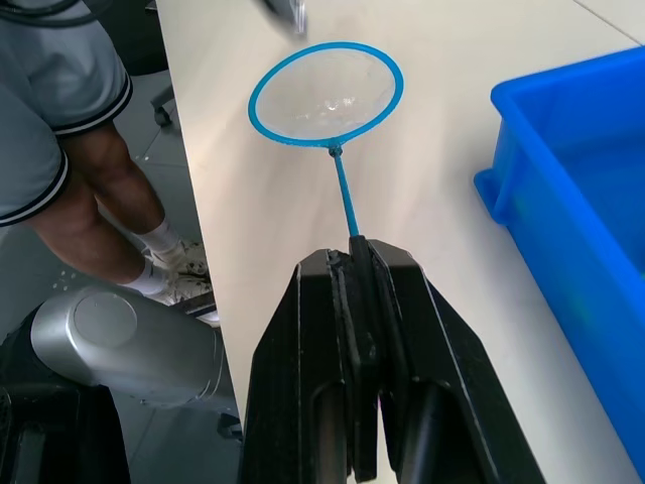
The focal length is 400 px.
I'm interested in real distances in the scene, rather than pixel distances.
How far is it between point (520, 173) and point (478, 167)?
84 millimetres

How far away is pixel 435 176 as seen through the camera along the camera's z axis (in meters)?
0.304

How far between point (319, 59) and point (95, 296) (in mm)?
292

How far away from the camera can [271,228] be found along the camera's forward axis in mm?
308

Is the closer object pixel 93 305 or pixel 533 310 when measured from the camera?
pixel 533 310

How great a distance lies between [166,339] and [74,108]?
0.465 m

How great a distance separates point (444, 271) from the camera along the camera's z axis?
0.857 feet

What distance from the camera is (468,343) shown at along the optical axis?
63mm

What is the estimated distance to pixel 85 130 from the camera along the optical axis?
2.227 feet

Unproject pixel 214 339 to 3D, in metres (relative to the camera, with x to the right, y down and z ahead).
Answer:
(-0.124, 0.116, 0.452)

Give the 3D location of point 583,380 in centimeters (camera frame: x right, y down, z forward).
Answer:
(14.2, 7.7, 21.1)

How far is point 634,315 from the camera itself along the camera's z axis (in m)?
0.149

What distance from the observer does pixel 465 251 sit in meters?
0.266

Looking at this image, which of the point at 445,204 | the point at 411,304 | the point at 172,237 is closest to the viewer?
the point at 411,304

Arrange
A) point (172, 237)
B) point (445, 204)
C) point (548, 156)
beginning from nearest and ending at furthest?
point (548, 156) < point (445, 204) < point (172, 237)

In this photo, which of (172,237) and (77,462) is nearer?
(77,462)

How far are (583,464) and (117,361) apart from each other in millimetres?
347

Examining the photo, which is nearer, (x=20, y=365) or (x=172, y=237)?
(x=20, y=365)

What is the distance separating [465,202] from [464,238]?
32 millimetres

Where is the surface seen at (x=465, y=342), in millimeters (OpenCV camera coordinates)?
(23, 17, 63)

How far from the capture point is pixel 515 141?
206 mm

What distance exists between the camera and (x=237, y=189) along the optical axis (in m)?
0.338

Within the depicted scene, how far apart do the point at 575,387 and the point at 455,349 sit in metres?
0.199
